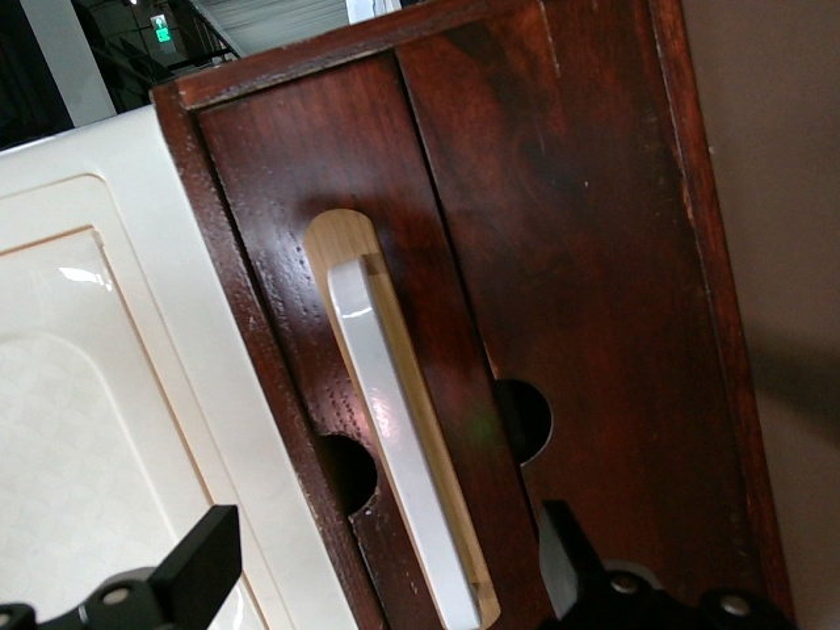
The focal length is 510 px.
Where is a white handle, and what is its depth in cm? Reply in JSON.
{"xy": [351, 294], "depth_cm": 18.0}
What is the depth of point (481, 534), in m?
0.234
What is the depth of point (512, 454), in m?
0.227
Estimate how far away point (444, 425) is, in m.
0.223
